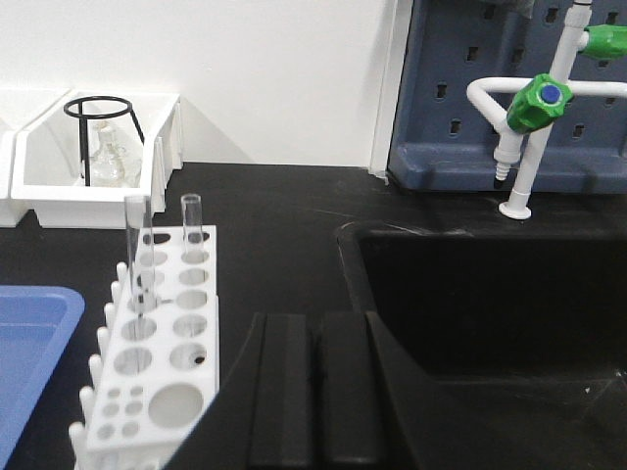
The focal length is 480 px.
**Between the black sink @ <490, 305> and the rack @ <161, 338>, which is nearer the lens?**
the rack

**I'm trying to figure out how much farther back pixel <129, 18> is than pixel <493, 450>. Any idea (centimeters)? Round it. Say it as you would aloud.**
sixty-two centimetres

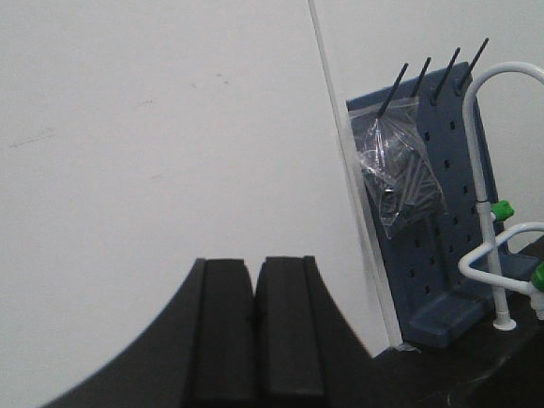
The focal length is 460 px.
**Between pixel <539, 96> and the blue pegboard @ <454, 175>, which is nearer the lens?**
the blue pegboard @ <454, 175>

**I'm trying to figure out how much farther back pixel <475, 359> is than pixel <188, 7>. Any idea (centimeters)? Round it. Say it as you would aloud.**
twenty-one centimetres

